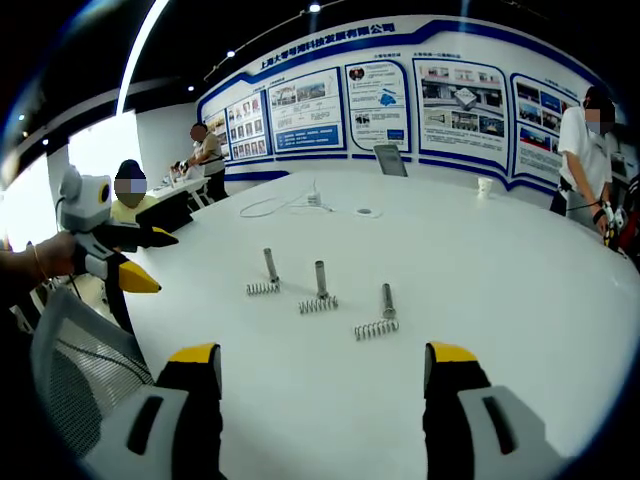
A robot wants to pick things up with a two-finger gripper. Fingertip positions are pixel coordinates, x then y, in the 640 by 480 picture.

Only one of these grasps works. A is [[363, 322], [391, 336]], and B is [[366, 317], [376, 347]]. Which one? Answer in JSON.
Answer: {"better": "B", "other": "slips"}

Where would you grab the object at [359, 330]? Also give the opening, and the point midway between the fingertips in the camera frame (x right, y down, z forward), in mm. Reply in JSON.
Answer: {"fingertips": [[371, 318], [381, 342]], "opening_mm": 38, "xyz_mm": [62, 99, 232]}

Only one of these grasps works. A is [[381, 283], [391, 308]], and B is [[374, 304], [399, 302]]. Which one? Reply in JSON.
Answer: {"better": "B", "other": "finger_hits_object"}

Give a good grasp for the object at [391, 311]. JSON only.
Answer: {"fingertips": [[375, 302], [398, 300]]}

